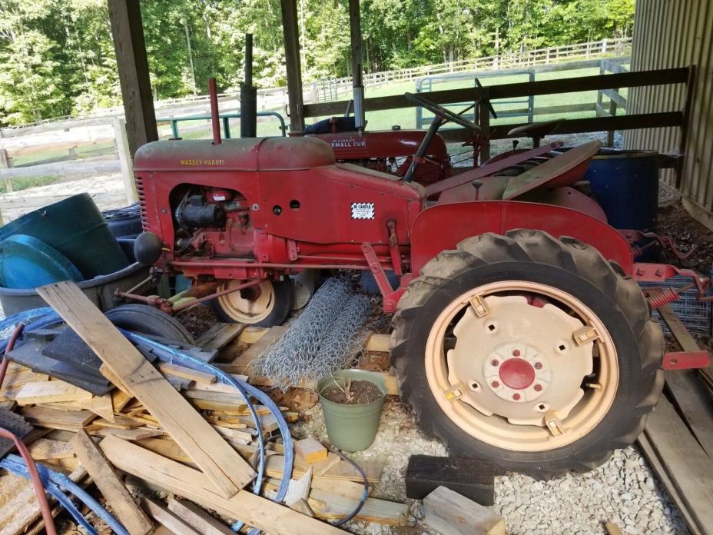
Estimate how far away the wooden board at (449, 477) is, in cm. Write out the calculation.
Opposite edges: (404, 475), (494, 483)
Actual span ≈ 34.1 cm
Span in pixels = √((494 - 404)² + (483 - 475)²) = 90 px
Focal length ≈ 520 px
Distance from the camera = focal length × actual span / span in pixels = 520 × 34.1 / 90 = 197.0 cm
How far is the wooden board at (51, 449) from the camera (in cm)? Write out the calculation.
Opposite edges: (29, 449), (72, 447)
Actual span ≈ 18.1 cm
Span in pixels = √((72 - 29)² + (449 - 447)²) = 43 px
Distance from the camera = focal length × actual span / span in pixels = 520 × 18.1 / 43 = 218.9 cm
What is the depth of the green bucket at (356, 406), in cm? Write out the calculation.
Opposite edges: (351, 369), (351, 452)
Actual span ≈ 35.4 cm
Span in pixels = 452 - 369 = 83 px
Distance from the camera = focal length × actual span / span in pixels = 520 × 35.4 / 83 = 221.8 cm
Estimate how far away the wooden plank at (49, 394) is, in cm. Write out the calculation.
Opposite edges: (14, 400), (91, 393)
Actual span ≈ 34.3 cm
Span in pixels = √((91 - 14)² + (400 - 393)²) = 77 px
Distance from the camera = focal length × actual span / span in pixels = 520 × 34.3 / 77 = 231.6 cm
